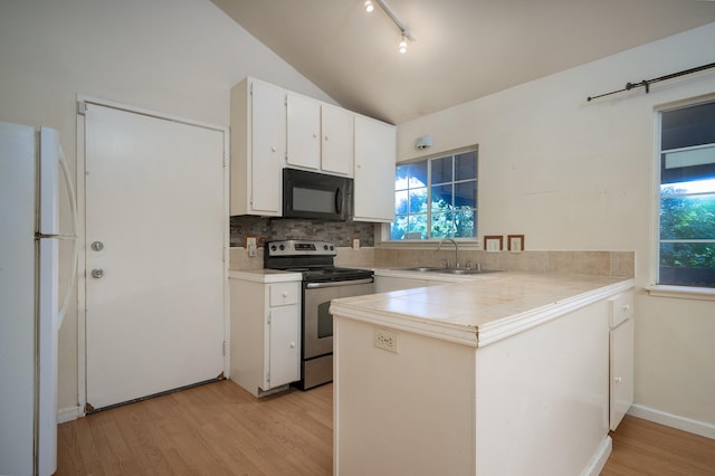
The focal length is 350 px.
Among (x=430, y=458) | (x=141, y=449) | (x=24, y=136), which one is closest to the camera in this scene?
(x=430, y=458)

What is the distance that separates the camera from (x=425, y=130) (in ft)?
11.9

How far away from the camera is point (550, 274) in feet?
8.50

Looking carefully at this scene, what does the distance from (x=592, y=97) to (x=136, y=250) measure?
3.44 metres

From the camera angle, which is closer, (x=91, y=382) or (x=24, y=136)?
(x=24, y=136)

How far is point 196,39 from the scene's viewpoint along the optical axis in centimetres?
280

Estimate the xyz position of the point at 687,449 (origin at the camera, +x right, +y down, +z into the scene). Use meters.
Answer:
(1.83, 1.17, 1.93)

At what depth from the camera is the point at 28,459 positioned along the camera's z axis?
4.96 ft

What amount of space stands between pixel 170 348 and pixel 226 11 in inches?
109

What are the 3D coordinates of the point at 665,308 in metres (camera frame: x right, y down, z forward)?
(1.96, 0.45, 2.23)

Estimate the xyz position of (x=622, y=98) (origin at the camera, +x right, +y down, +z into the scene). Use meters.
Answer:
(1.80, -0.95, 2.38)

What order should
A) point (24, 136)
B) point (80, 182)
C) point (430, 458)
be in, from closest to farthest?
point (430, 458) → point (24, 136) → point (80, 182)

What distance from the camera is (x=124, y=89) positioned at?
248 centimetres

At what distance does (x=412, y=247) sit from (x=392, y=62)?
5.89ft

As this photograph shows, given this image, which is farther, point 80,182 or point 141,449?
point 80,182

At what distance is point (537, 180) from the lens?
2.79 m

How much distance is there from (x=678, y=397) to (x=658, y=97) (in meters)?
1.90

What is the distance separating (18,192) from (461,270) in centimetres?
286

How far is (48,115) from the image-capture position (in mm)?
2213

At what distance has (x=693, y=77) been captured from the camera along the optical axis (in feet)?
6.98

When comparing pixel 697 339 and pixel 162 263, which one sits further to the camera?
pixel 162 263

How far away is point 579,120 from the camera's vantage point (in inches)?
101

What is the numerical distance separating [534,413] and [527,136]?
2.34 m
